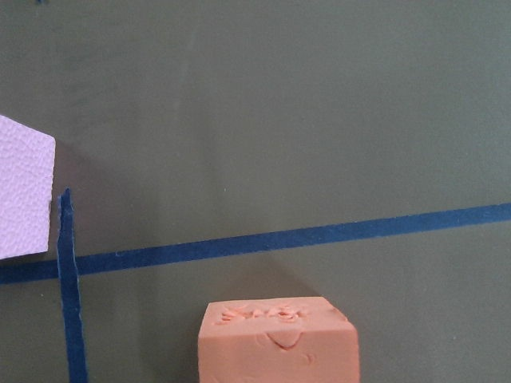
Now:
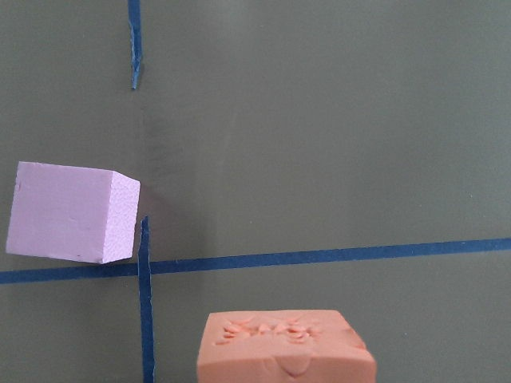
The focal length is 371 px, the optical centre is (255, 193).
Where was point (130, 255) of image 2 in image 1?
[45, 248]
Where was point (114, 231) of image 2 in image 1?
out of view
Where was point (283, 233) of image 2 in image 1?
[274, 204]
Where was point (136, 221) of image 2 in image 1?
[51, 197]
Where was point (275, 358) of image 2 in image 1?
moved
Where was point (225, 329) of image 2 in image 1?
moved
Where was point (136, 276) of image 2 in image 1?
[57, 279]
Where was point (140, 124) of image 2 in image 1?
[51, 51]
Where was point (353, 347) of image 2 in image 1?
moved
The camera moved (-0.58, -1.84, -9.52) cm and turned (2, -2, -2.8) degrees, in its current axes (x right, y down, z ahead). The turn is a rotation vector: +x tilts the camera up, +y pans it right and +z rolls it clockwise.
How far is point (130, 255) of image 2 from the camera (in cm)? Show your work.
Same point in image 1: (45, 248)
Lens distortion: small
Without the rotation = (45, 248) rotated by (-2, 2, 2.8) degrees = (58, 250)
Parallax in x = 58 − 130 = -72 px
Pixels from centre = 58 − 255 = -197 px
Depth = (focal length × move right − pixels from centre × move ahead) / parallax = (371 × (-0.58) − (-197) × (-9.52)) / (-72) = (-215.18 − 1875.44) / (-72) = -2090.62 / (-72) = 29.0 cm
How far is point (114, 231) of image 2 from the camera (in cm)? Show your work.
Same point in image 1: out of view, so can't triangulate
Estimated depth ≈ 24.8 cm
